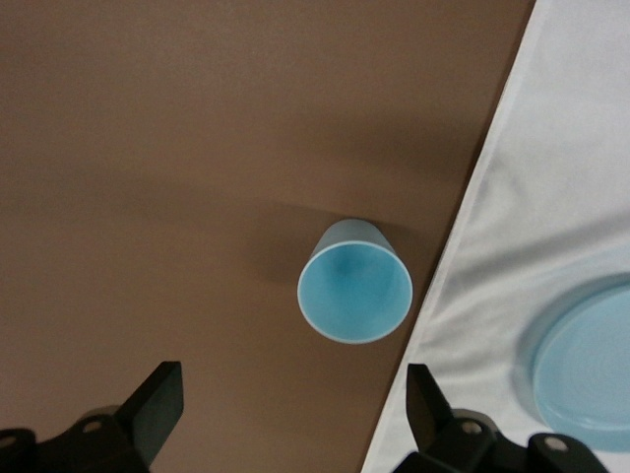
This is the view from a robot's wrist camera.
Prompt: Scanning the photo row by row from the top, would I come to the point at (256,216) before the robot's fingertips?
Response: yes

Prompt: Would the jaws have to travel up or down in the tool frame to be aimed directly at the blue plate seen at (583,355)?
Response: down

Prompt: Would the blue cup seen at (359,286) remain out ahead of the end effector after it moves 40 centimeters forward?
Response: no

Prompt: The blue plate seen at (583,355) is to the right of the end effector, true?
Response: yes

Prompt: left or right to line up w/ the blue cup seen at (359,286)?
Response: right

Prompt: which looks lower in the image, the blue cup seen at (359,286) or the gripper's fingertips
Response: the gripper's fingertips

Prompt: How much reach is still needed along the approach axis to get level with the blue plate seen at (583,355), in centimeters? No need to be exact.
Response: 18 centimeters

